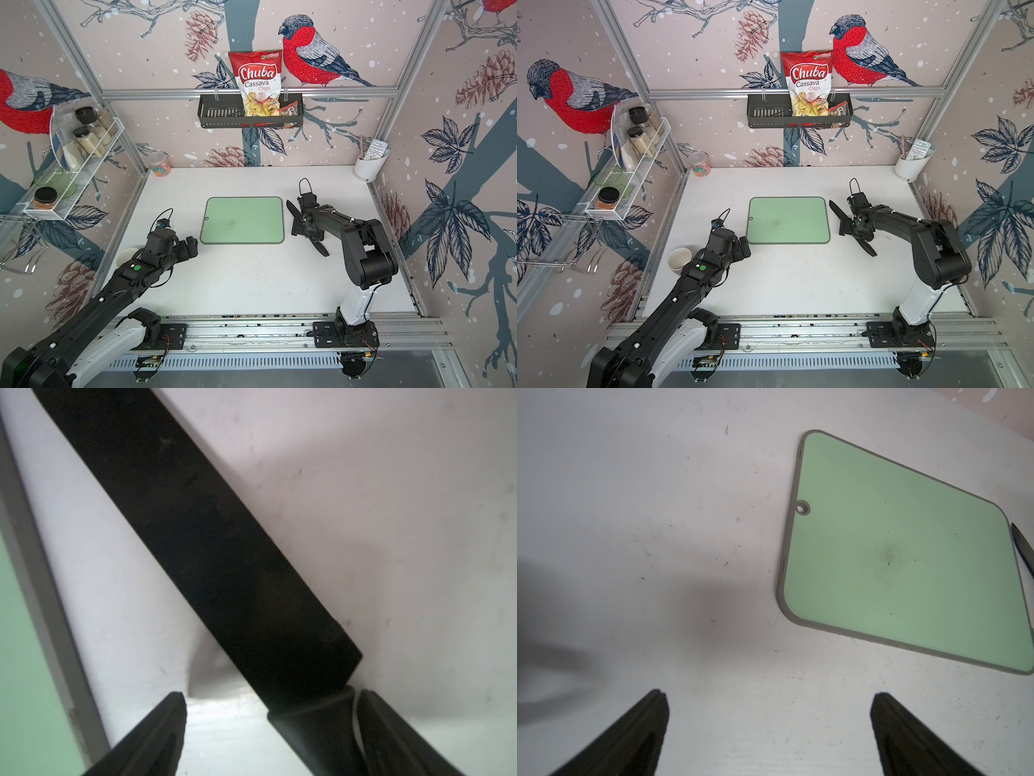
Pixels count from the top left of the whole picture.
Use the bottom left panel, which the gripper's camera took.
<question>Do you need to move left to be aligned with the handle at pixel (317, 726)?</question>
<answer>No.</answer>
